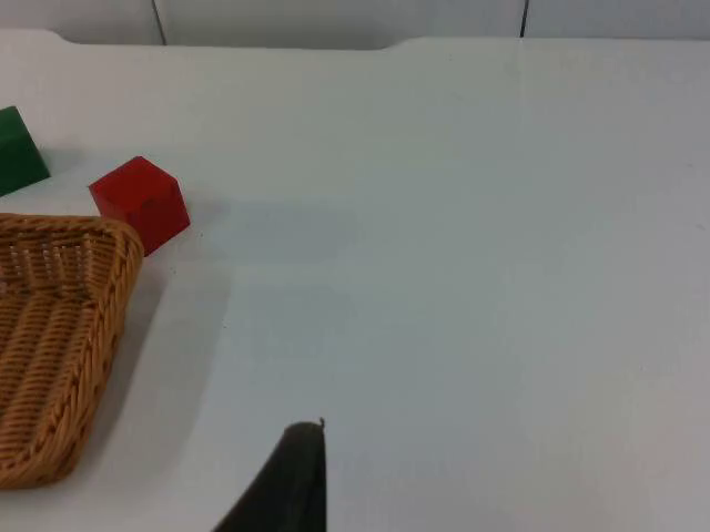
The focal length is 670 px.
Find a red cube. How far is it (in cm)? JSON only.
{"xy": [140, 204], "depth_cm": 50.7}
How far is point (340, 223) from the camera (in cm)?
55.2
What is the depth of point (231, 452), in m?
0.422
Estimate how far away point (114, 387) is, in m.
0.459
